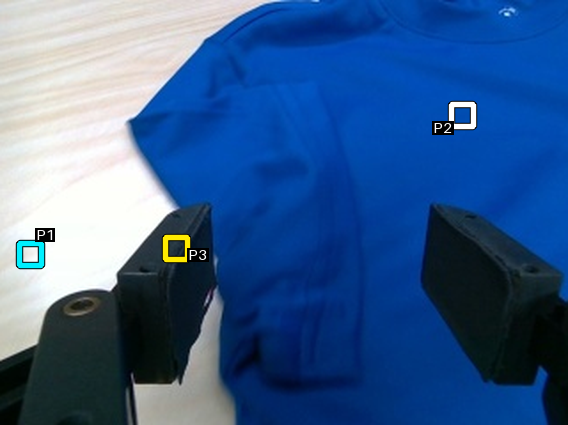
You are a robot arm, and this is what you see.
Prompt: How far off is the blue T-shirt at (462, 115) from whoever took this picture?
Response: 17.3 cm

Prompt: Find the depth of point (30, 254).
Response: 13.8 cm

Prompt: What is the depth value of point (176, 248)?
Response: 7.5 cm

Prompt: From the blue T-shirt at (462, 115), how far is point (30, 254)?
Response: 18.5 cm

